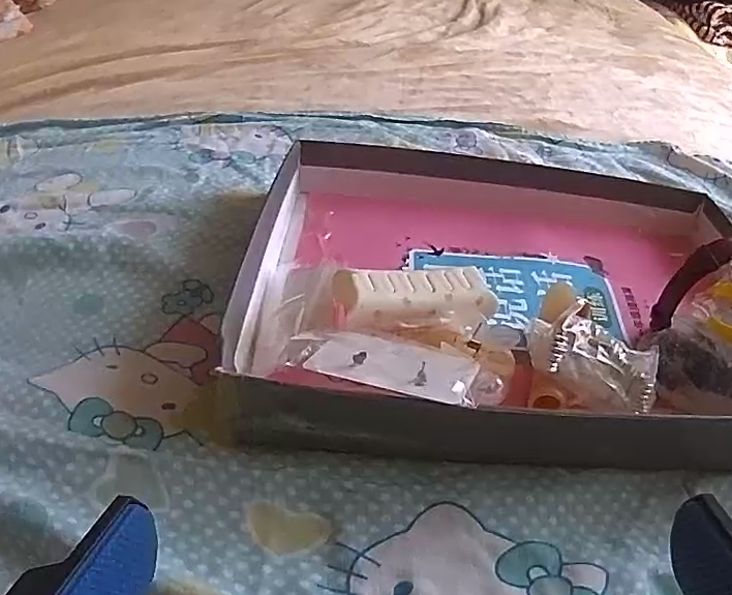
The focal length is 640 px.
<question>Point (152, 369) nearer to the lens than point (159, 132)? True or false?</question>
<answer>true</answer>
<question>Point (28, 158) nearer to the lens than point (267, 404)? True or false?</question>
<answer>false</answer>
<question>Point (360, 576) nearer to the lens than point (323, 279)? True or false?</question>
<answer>true</answer>
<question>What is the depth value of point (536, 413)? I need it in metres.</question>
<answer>approx. 0.236 m</answer>
